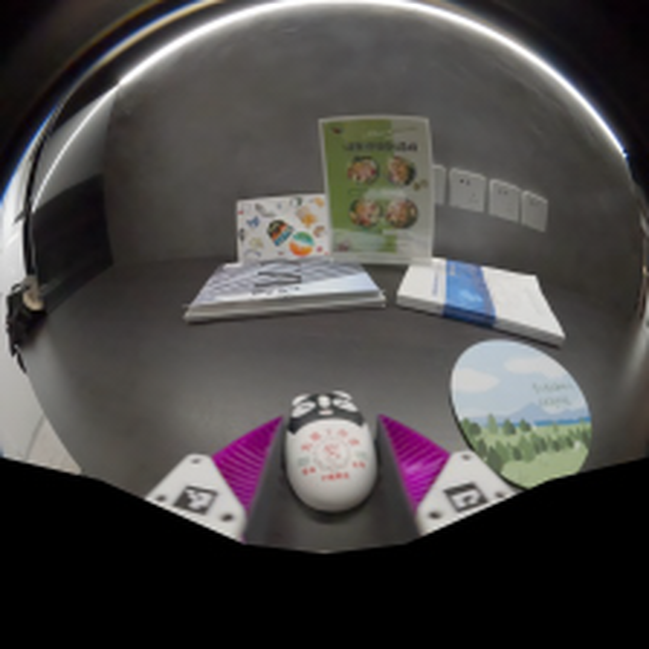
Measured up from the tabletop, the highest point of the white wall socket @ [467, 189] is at 0.24 metres.
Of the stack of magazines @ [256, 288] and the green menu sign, the green menu sign is taller.
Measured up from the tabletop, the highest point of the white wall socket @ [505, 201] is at 0.23 metres.
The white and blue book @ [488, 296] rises 0.03 metres from the tabletop.
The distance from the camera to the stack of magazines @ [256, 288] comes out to 0.41 metres.
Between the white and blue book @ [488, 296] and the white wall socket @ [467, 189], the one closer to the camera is the white and blue book.
